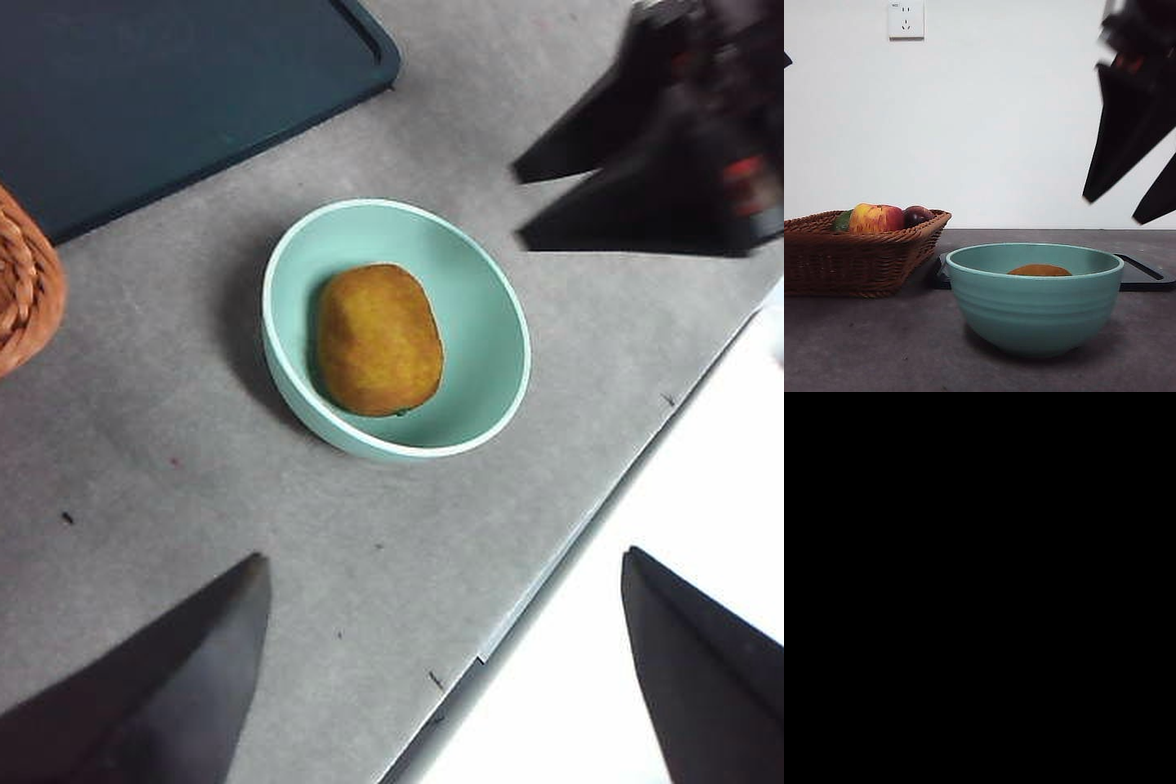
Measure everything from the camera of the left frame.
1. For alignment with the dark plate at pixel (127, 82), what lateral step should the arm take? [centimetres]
Left by 15.5 cm
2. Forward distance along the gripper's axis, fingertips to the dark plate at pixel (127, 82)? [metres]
Approximately 0.281 m
